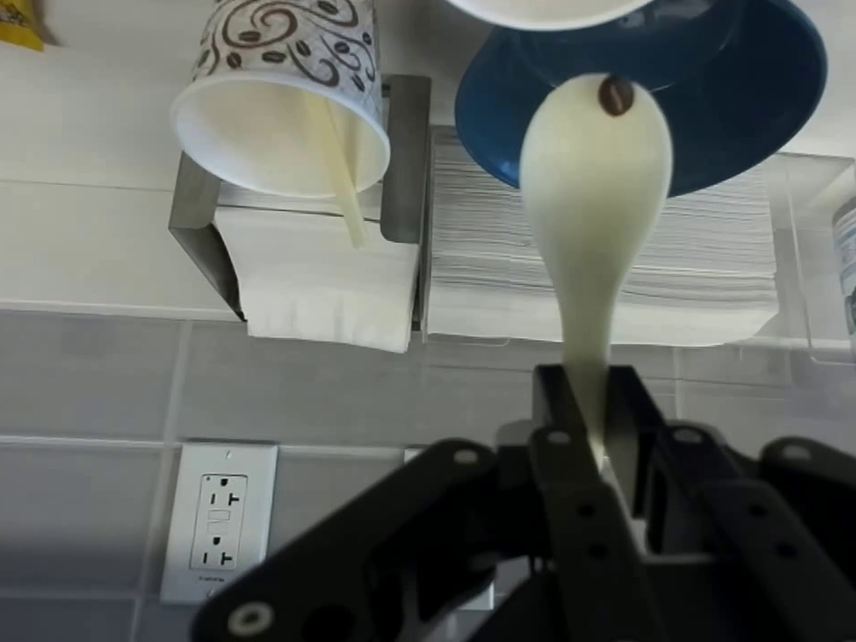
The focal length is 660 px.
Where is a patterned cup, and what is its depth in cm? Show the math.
Pixel: (288, 41)
Opposite edges: (179, 95), (381, 95)
Size in the image = 381 - 179 = 202 px
Real size ≈ 7.5 cm
Depth = focal length * real size / size in the image = 660 * 7.5 / 202 = 24.5 cm
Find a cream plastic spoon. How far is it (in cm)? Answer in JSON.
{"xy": [596, 142], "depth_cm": 16.9}
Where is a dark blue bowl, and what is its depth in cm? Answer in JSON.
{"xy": [740, 106], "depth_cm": 36.1}
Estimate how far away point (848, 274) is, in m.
0.518
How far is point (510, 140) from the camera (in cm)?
37.8
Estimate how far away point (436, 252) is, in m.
0.423
